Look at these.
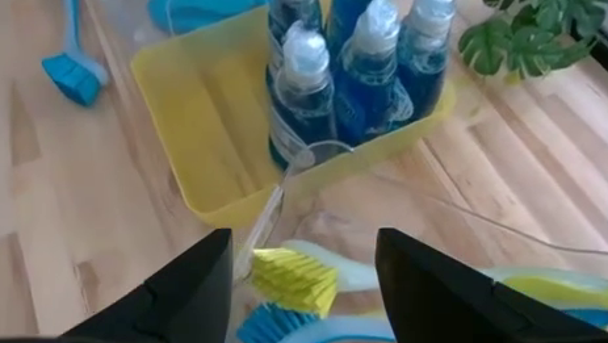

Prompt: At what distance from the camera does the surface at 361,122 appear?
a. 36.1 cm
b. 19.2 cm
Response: a

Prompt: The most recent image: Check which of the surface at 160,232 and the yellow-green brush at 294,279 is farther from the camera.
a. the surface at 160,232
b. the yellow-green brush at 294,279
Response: a

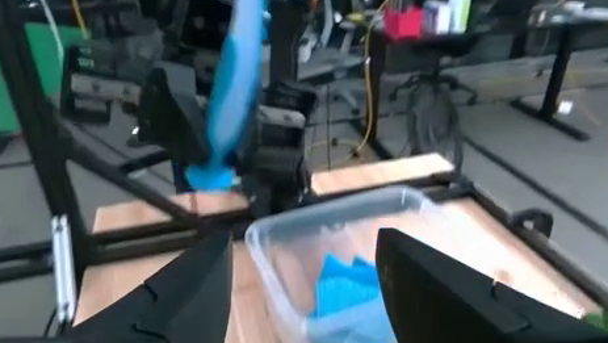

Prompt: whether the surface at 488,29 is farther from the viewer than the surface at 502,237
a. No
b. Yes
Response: b

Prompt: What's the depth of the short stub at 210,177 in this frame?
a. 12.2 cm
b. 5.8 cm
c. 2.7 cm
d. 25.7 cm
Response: d

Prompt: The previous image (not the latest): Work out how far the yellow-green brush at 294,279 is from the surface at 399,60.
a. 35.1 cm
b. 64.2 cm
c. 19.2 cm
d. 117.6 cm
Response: c

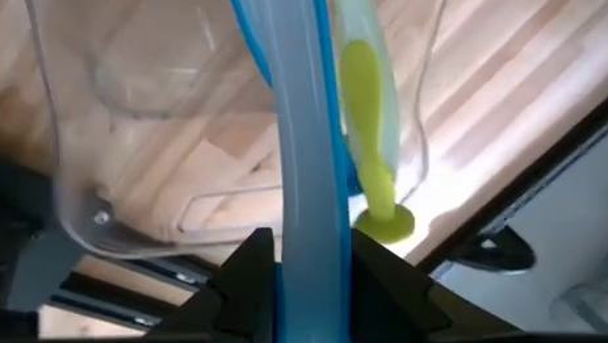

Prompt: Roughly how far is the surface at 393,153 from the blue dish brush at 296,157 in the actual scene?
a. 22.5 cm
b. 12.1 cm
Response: b

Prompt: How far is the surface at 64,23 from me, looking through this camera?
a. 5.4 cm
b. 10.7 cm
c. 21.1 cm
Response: c

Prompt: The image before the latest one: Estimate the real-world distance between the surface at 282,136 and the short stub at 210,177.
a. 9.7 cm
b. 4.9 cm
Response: a

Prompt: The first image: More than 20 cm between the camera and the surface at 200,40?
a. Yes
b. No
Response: a

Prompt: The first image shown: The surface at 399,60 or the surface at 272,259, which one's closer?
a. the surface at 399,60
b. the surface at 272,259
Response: b

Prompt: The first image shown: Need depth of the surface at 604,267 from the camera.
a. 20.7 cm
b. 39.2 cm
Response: b

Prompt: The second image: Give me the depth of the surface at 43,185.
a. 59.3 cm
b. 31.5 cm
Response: a

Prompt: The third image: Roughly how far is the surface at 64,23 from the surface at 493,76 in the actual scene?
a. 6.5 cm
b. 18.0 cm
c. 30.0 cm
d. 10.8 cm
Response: c

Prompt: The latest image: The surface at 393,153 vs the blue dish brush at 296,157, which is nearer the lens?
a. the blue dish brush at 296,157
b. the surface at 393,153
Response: a

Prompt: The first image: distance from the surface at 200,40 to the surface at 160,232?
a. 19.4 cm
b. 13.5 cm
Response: a

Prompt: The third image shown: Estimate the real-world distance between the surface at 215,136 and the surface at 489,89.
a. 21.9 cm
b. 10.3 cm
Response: a

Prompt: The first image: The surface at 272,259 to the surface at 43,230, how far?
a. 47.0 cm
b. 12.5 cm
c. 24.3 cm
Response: c

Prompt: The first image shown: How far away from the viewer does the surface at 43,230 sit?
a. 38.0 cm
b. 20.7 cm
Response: a

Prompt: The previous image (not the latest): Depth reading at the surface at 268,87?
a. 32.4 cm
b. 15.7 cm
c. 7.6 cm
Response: a

